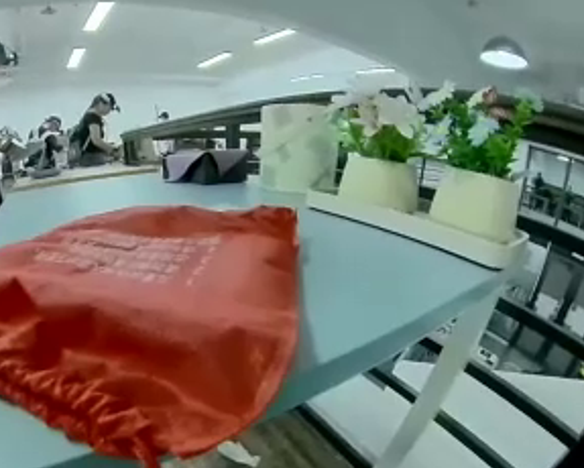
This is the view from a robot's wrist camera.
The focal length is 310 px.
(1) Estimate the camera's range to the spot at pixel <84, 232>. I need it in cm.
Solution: About 24 cm
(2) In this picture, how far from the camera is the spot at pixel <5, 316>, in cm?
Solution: About 11 cm
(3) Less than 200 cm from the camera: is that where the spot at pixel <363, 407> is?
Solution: Yes
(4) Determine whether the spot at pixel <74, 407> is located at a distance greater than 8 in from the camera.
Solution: No
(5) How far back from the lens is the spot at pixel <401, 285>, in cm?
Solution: About 27 cm
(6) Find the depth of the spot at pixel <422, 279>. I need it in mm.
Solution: About 291 mm
